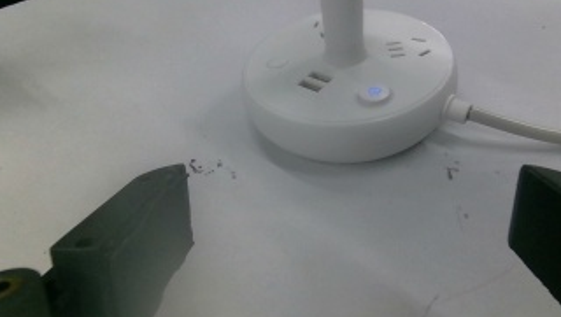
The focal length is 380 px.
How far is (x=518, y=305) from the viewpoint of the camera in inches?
5.05

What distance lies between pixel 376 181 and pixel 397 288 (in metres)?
0.054

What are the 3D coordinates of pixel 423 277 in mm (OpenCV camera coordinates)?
(55, 46, 142)

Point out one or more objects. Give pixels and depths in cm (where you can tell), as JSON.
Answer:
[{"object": "white cord", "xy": [558, 133]}, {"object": "lit blue button", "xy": [372, 93], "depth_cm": 17.4}]

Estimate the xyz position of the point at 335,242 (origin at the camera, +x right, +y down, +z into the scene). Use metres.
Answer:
(0.024, 0.036, 0.160)

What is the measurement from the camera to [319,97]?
183 millimetres

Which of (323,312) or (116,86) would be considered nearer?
(323,312)

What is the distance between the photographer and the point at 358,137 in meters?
0.170

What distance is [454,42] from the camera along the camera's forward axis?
247 millimetres

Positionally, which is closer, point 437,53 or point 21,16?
point 437,53

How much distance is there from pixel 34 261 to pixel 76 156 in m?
0.069

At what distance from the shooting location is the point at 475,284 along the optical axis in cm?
13.6

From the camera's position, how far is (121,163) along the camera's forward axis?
0.220 m

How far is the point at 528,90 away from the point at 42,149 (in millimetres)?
287

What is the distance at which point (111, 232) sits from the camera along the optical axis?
0.058 meters

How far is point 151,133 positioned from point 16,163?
7.9cm

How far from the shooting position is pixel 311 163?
0.194m

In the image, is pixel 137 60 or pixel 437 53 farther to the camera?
pixel 137 60
